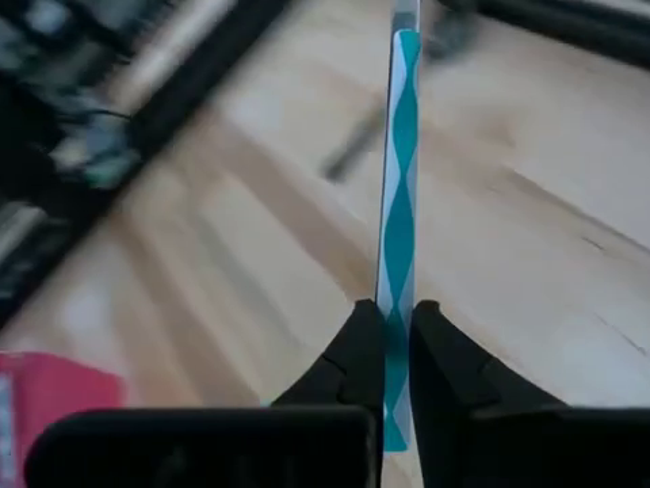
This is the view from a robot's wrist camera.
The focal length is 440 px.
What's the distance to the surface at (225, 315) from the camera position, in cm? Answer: 34.0
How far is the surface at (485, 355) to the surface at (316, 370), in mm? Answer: 29
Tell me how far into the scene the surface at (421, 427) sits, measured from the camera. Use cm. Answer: 9.0
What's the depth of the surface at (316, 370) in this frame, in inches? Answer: 2.8
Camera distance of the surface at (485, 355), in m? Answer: 0.073
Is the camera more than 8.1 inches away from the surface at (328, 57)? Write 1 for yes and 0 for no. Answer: 1
